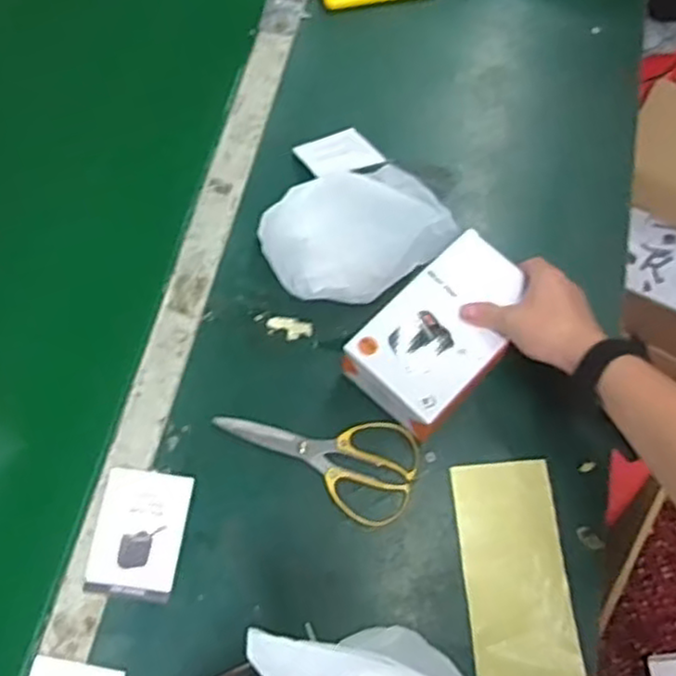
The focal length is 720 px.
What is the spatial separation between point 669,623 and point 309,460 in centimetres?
91.2

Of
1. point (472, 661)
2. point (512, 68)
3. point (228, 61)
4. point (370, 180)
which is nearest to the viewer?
point (472, 661)

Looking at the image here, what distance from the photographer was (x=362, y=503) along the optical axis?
2.055 ft

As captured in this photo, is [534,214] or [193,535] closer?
[193,535]

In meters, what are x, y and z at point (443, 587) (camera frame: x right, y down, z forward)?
(0.088, 0.207, 0.603)

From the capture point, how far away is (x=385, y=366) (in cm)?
60.0

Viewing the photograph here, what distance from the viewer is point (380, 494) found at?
0.63 m

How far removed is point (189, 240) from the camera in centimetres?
71.8

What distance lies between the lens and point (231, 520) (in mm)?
623

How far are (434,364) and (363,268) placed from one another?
12.4 centimetres

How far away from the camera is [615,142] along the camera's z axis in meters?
0.77

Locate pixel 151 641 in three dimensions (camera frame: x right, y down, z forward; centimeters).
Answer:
(-14.8, 24.1, 58.8)

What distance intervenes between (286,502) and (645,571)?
34.81 inches

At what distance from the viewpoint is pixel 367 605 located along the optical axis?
0.60 meters

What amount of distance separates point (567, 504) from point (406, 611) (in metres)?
0.17

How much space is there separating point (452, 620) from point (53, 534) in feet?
1.28

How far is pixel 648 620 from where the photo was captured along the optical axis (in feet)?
4.04

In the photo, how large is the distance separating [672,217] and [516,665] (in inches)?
48.19

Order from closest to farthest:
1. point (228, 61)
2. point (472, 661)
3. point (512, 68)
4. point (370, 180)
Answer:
point (472, 661) → point (370, 180) → point (512, 68) → point (228, 61)

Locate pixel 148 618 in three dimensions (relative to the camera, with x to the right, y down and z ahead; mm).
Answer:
(-153, 226, 595)

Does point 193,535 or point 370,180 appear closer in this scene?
point 193,535

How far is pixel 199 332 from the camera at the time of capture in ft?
2.24

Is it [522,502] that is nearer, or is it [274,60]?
[522,502]
